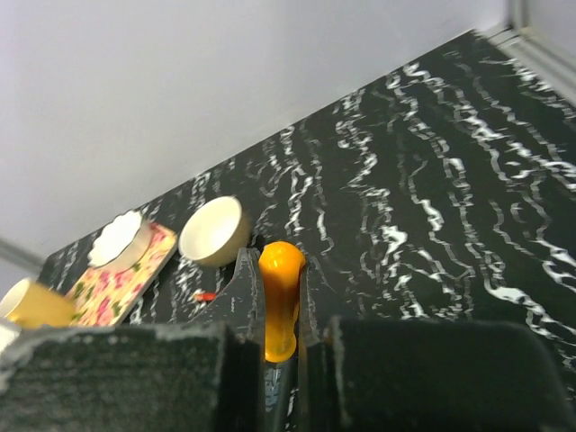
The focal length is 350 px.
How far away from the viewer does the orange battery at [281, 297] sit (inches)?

4.9 in

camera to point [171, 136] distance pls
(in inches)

27.9 in

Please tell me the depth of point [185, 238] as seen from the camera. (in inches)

21.9 in

